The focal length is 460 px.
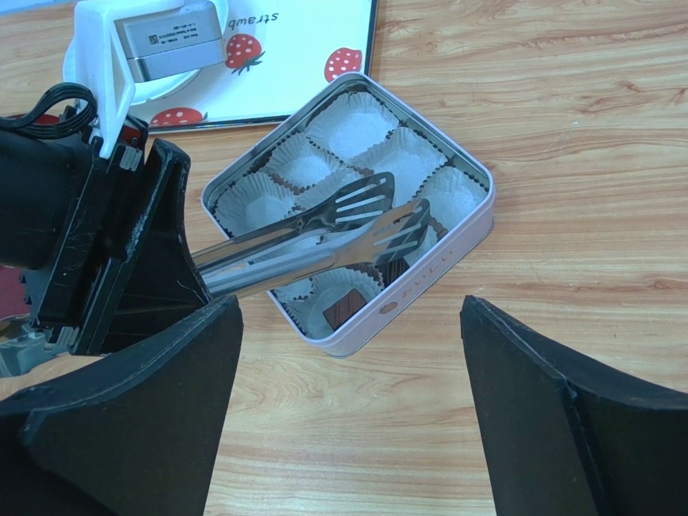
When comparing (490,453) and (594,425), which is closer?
(594,425)

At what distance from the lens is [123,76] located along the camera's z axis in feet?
0.570

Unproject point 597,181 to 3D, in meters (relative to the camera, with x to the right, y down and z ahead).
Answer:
(0.207, -0.062, 0.372)

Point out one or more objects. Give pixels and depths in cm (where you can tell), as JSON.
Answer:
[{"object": "dark brown chocolate", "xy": [342, 312]}, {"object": "square tin", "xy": [436, 269], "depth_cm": 35.5}]

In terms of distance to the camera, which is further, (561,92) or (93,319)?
(561,92)

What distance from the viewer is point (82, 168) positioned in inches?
7.27

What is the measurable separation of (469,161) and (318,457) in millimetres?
251

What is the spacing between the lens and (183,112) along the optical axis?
1.701ft

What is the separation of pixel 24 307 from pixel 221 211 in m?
0.241

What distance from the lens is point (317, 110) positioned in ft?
1.375

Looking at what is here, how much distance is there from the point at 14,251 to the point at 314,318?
0.711ft

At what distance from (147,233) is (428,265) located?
19.9 centimetres

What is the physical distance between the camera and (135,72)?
0.583 ft

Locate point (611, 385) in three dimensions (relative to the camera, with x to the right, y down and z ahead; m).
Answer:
(0.045, 0.021, 0.076)

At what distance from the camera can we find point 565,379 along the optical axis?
0.079 m

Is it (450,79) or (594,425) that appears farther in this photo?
(450,79)

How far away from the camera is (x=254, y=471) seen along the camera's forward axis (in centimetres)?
35.5

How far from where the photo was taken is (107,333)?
204 millimetres
